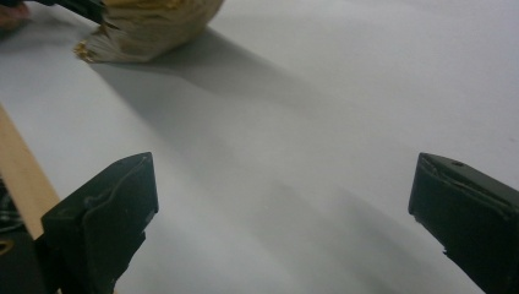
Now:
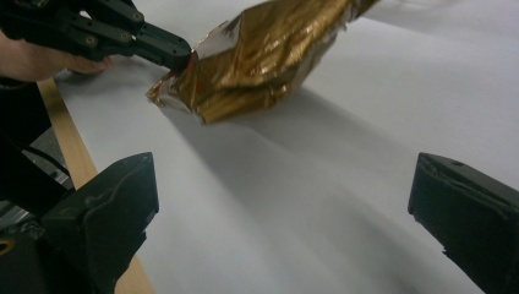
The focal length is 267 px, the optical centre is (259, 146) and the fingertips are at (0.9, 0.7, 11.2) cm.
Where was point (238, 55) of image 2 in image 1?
out of view
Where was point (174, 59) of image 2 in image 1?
[101, 10]
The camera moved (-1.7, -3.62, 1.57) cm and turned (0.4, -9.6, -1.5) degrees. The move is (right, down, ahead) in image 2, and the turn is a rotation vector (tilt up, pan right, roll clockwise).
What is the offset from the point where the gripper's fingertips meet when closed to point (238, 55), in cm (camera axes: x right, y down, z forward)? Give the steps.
Match in image 1: out of view, so can't triangulate
Depth ≈ 12.0 cm
Right of the camera = (x - centre x) · depth / focal length = (238 - 259) · 12.0 / 267 = -0.9 cm
Down from the camera = (y - centre y) · depth / focal length = (55 - 146) · 12.0 / 267 = -4.1 cm
Offset = (right, down, depth) - fingertips = (-0.9, -4.1, 12.0) - (0.9, 0.7, 11.2) = (-1.8, -4.8, 0.8) cm
Would the fingertips close on that exact spot? no
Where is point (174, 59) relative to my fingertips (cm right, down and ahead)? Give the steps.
Match in image 1: (101, 10)
Lens distortion: small
Corrected for the turn = (101, 10) rotated by (-0.4, 9.6, 1.5) degrees = (160, 19)
Parallax in y = 19 - 59 = -40 px
Pixels from centre = 19 - 146 = -127 px
Depth = (focal length · move down - pixels from centre · move ahead) / parallax = (267 · (-3.62) - (-127) · 1.57) / (-40) = (-966.54 - (-199.39)) / (-40) = -767.15 / (-40) = 19.2 cm
Right of the camera = (x - centre x) · depth / focal length = (174 - 259) · 19.2 / 267 = -6.1 cm
Down from the camera = (y - centre y) · depth / focal length = (59 - 146) · 19.2 / 267 = -6.3 cm
Offset = (right, down, depth) - fingertips = (-6.1, -6.3, 19.2) - (0.9, 0.7, 11.2) = (-7.0, -7.0, 8.0) cm
Would the fingertips close on that exact spot? no
